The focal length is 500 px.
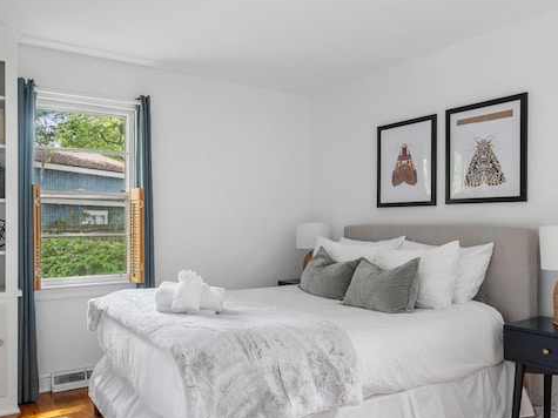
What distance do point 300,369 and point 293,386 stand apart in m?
0.08

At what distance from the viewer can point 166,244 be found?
14.1 feet

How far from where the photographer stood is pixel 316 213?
513cm

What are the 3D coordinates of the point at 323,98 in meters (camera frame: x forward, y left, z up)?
(5.08, -0.45, 1.12)

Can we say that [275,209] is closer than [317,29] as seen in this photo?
No

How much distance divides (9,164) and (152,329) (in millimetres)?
1836

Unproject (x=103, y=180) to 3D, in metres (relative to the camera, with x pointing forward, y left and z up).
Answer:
(4.14, 1.48, 0.24)

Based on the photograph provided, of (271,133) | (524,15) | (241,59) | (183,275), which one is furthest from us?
(271,133)

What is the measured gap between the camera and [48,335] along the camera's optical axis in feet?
12.3

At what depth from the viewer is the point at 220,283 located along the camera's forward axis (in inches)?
182

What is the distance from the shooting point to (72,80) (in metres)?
3.89

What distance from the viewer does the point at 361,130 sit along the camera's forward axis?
15.2 feet

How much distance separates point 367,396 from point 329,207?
107 inches

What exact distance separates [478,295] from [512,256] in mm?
357

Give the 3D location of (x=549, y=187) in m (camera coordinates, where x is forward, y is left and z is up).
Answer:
(3.23, -1.71, 0.14)

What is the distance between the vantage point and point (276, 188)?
16.5 feet

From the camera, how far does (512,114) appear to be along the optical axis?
135 inches

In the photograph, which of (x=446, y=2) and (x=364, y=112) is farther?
(x=364, y=112)

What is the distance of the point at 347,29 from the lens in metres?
3.52

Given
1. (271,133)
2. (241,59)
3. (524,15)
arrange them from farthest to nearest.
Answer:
(271,133)
(241,59)
(524,15)

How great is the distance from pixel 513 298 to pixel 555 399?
69cm

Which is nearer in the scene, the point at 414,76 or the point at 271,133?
the point at 414,76

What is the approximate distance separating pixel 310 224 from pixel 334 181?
0.55 metres
